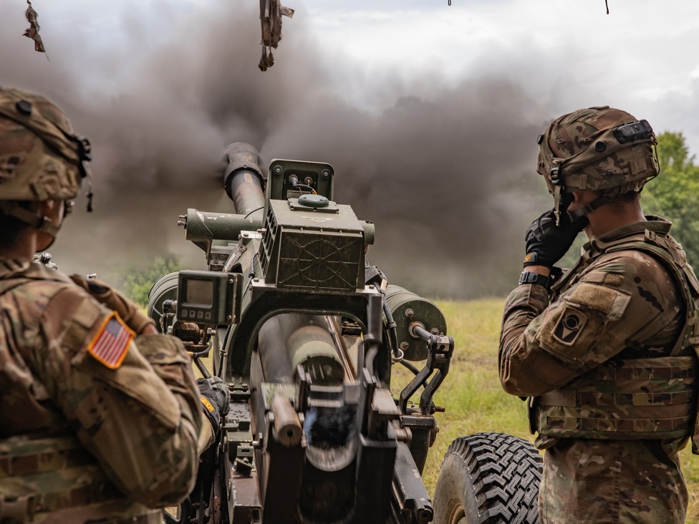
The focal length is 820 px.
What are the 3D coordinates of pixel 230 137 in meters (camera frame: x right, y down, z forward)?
(-1.20, -1.26, 8.30)

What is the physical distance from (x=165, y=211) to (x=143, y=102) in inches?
44.2

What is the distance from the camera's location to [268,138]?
855cm

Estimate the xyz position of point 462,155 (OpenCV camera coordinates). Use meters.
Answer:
(1.24, -1.17, 9.01)

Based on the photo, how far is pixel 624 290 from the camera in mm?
2482

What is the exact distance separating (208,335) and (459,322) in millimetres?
8454

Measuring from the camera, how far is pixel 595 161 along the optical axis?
2.66 meters

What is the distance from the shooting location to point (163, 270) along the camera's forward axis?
14283mm

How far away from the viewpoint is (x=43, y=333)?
173 cm

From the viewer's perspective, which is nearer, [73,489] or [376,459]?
[73,489]

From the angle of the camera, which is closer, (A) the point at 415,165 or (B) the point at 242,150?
(B) the point at 242,150

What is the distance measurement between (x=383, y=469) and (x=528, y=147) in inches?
260

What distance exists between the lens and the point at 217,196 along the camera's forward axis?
8127 millimetres

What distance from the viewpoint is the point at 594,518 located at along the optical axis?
2.59m

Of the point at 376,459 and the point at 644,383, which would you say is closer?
the point at 644,383

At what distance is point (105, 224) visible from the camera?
8255mm

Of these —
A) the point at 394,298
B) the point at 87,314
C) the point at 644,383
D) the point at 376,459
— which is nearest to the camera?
the point at 87,314

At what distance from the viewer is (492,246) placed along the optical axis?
380 inches

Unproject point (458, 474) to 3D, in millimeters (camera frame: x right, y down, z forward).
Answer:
(516, 1010, 3911)

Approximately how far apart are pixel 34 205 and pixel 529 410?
70.4 inches

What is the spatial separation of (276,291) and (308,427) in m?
0.73

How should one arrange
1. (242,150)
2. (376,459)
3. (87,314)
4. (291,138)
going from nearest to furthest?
(87,314) → (376,459) → (242,150) → (291,138)

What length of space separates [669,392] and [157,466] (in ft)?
5.22
